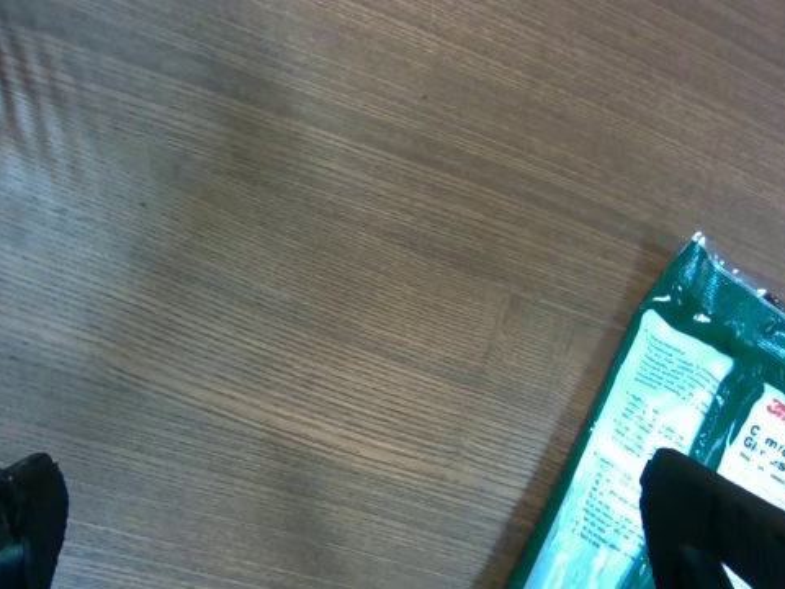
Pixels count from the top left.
How far is the packet at pixel x=733, y=386 from the end of the gripper fingers? Measure in meters. Roughly is fine. 0.26 meters
